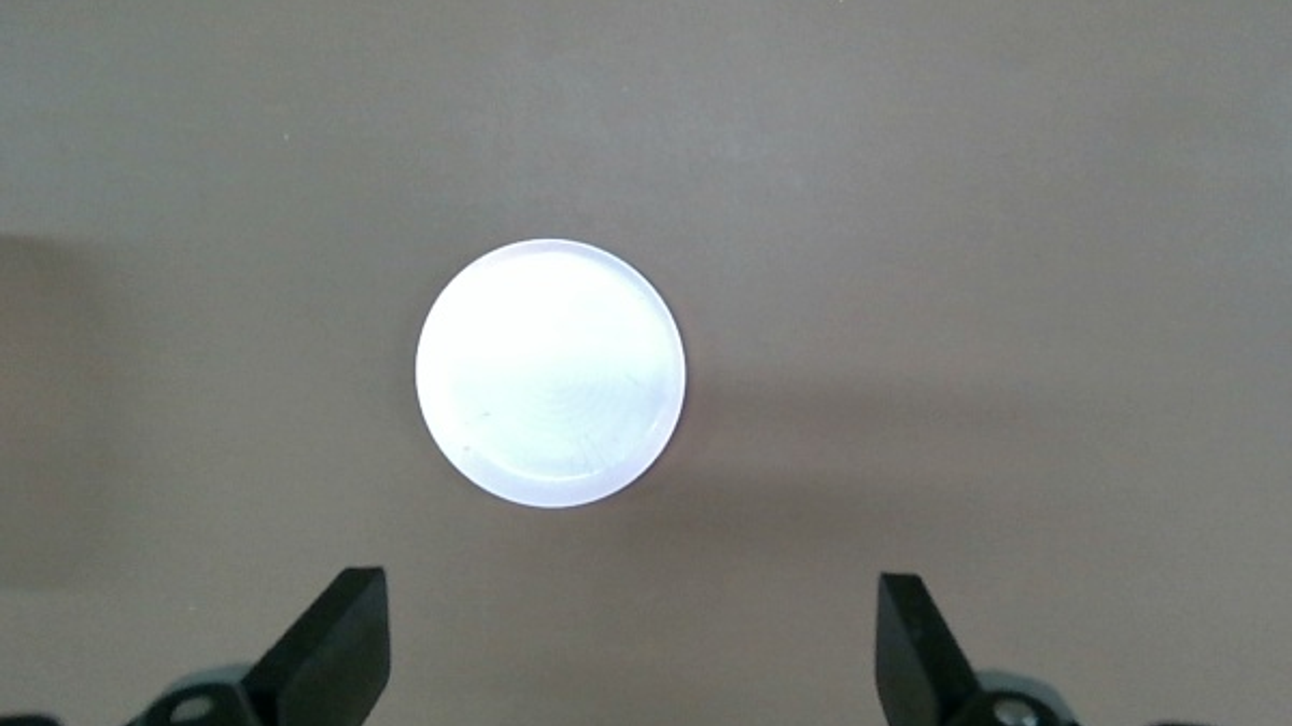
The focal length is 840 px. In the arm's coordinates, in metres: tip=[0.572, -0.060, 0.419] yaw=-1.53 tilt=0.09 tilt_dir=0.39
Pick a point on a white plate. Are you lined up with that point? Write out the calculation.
White plate: at (548, 352)
Spot straight below the gripper: (692, 357)
Gap right in the picture ≈ -0.100 m
Gap up in the picture ≈ 0.005 m
Picture right, in the arm's axes = (cos(yaw), sin(yaw)) = (cos(-1.53), sin(-1.53)) = (0.041, -0.999)
Picture up, in the arm's axes = (-sin(yaw), cos(yaw)) = (0.999, 0.041)
Move = gap right * picture right + gap up * picture up = -0.100 * (0.041, -0.999) + 0.005 * (0.999, 0.041) = (0.001, 0.100) m
Goal = tip + move = (0.572, -0.060) + (0.001, 0.100) = (0.573, 0.040) m
Distance to move = sqrt(0.001^2 + 0.100^2) = 0.100 m
Lined up (within 0.02 m)? 0.100 >= 0.02, so no
